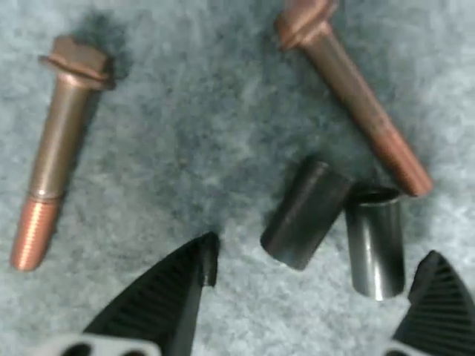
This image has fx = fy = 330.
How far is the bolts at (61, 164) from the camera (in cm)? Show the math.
True size ≈ 6.7 cm
Endpoints: (51, 236), (79, 44)
Size in pixels = √((79 - 51)² + (236 - 44)²) = 194 px
Depth = focal length · true size / size in pixels = 330 · 6.7 / 194 = 11.4 cm
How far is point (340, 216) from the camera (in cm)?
12.9
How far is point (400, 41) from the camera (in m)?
0.11
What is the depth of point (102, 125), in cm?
11.4
